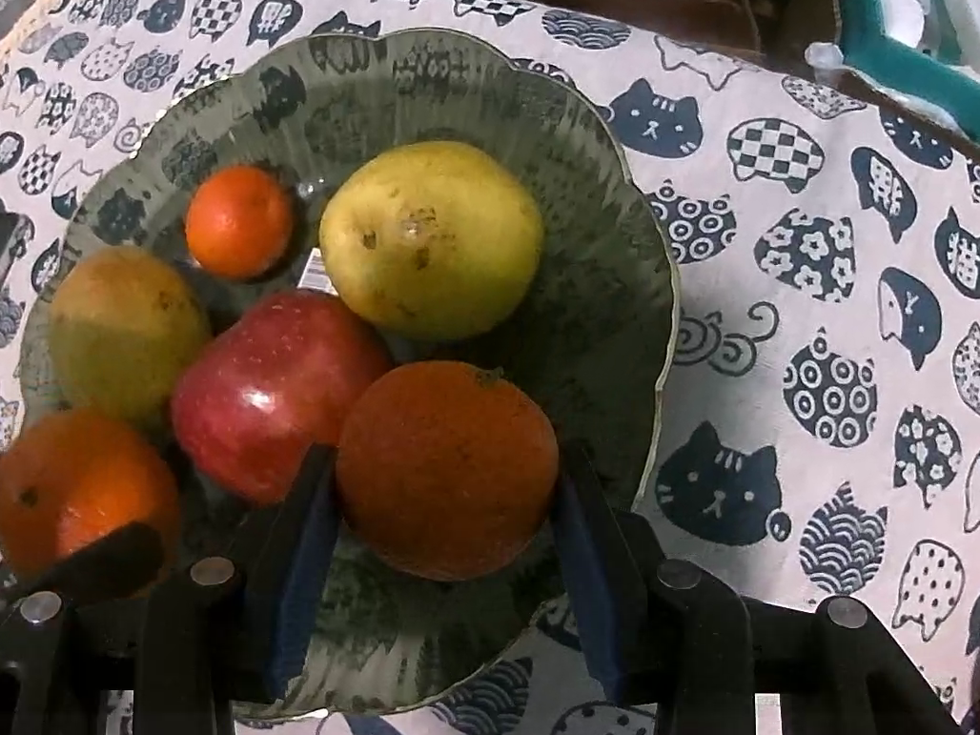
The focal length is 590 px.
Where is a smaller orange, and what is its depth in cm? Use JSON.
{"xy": [238, 225], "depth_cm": 21.5}
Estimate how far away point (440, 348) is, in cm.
18.1
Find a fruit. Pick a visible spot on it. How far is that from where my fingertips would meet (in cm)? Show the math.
Where the fingertips would meet: at (448, 478), depth ≈ 12.9 cm
Fruit: at (429, 234), depth ≈ 14.8 cm
Forward = object depth - fingertip depth = 14.8 - 12.9 = 1.9 cm
Right of the fingertips ≈ -0.5 cm
Down from the fingertips ≈ -5.7 cm
Straight-line distance = √(forward² + right² + down²) = √(1.9² + (-0.5)² + (-5.7)²) = 6.0 cm
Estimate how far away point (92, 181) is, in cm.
29.2
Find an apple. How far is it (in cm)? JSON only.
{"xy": [275, 384], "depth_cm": 15.0}
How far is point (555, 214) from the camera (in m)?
0.20
